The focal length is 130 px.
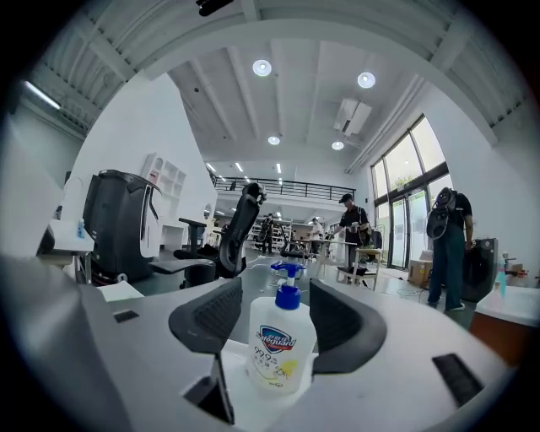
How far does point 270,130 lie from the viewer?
5.559 m

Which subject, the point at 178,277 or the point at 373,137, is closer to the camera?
the point at 178,277

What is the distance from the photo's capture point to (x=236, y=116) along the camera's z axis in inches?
193.21

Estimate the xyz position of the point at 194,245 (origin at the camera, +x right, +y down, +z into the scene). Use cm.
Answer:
(-59.7, 21.7, 86.4)

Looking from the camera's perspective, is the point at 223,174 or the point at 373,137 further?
the point at 223,174

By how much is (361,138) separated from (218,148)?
7019mm

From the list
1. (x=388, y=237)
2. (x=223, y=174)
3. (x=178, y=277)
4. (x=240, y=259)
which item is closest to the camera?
(x=240, y=259)

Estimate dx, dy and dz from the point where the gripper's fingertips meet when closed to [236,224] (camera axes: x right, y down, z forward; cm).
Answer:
(-27.6, -0.2, 85.5)

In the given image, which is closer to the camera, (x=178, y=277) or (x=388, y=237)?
(x=178, y=277)

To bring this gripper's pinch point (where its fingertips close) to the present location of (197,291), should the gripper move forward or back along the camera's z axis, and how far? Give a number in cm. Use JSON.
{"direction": "back", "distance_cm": 4.4}

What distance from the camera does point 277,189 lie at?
6.199 meters

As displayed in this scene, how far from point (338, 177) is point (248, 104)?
5.385 meters

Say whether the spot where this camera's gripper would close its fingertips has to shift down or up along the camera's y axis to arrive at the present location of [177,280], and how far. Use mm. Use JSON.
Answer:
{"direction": "down", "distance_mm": 698}

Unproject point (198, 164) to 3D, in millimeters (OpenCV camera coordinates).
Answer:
(-2207, -1552, 3304)

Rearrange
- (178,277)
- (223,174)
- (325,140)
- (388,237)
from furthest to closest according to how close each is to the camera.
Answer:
(223,174) > (325,140) > (388,237) > (178,277)

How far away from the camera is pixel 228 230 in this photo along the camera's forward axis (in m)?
0.954

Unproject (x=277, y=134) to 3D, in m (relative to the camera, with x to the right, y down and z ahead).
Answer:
(0.187, -4.141, 5.720)

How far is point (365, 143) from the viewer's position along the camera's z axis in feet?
13.748

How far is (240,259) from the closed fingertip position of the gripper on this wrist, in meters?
1.018

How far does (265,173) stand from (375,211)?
5.471 m

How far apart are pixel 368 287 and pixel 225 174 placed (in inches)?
292.74

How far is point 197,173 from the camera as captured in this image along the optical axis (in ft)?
10.662

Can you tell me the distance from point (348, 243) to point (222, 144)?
7272 mm

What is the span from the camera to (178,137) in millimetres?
2321

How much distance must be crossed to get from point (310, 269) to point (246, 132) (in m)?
6.597

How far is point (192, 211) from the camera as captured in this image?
3.231 m

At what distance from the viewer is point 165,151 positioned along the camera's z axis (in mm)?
2049
